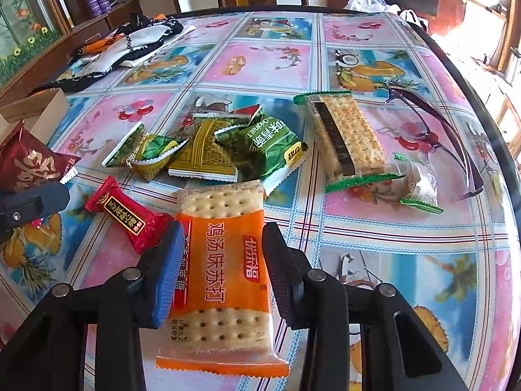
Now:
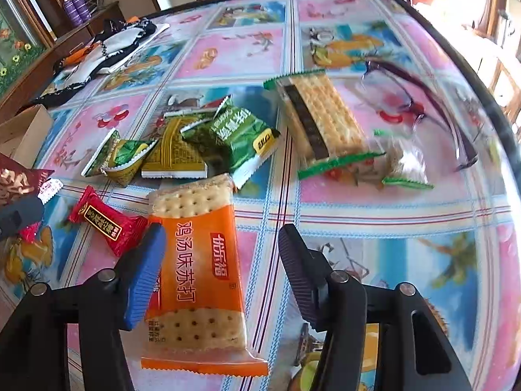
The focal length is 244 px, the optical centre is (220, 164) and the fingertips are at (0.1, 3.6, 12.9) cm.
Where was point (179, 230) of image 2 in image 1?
[210, 231]
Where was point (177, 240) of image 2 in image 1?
[207, 240]
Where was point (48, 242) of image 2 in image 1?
[56, 229]
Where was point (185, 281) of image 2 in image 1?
[214, 281]
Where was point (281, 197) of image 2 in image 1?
[306, 207]
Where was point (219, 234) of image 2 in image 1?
[251, 237]
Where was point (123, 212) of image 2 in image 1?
[146, 207]
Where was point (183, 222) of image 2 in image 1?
[214, 222]
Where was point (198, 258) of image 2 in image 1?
[229, 259]
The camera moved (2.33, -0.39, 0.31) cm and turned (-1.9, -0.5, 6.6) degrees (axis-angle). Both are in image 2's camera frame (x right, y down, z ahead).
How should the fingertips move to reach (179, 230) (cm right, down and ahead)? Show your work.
In image 1: (210, 231)
Lens distortion: small
With the camera's turn undone = (210, 231) rotated by (1.9, 0.5, -6.6) degrees = (219, 223)
Disparity in x = 219 - 179 = 40 px
Pixels from centre = 219 - 220 = -1 px
Depth = (focal length · move right - pixels from centre · move ahead) / disparity = (244 · 2.33 - (-1) · 0.31) / 40 = (568.52 - (-0.31)) / 40 = 568.83 / 40 = 14.2 cm
Right of the camera ≈ -2.5 cm
Down from the camera ≈ 4.0 cm
Offset = (right, down, depth) - fingertips = (-2.5, 4.0, 14.2) - (0.1, 3.6, 12.9) = (-2.6, 0.4, 1.3) cm
Between the fingers? maybe
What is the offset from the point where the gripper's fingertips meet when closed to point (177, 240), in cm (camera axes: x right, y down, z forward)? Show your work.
In image 1: (207, 240)
Lens distortion: small
With the camera's turn undone = (207, 240) rotated by (1.9, 0.5, -6.6) degrees = (218, 232)
Disparity in x = 218 - 177 = 41 px
Pixels from centre = 218 - 220 = -2 px
Depth = (focal length · move right - pixels from centre · move ahead) / disparity = (244 · 2.33 - (-2) · 0.31) / 41 = (568.52 - (-0.62)) / 41 = 569.14 / 41 = 13.9 cm
Right of the camera ≈ -2.6 cm
Down from the camera ≈ 4.5 cm
Offset = (right, down, depth) - fingertips = (-2.6, 4.5, 13.9) - (0.1, 3.6, 12.9) = (-2.7, 0.9, 1.0) cm
Between the fingers? maybe
